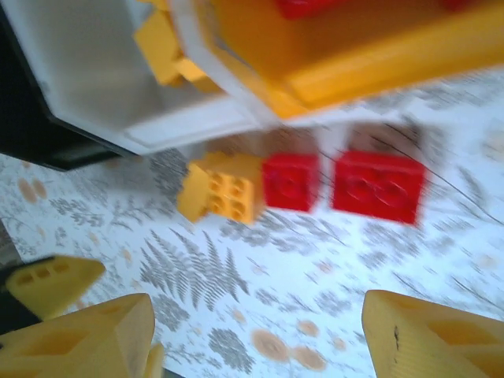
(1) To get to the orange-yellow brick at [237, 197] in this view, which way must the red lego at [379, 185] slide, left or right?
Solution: Left
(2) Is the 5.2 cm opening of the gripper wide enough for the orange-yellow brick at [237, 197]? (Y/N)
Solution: Y
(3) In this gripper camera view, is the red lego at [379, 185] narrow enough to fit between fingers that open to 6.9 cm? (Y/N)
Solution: Y
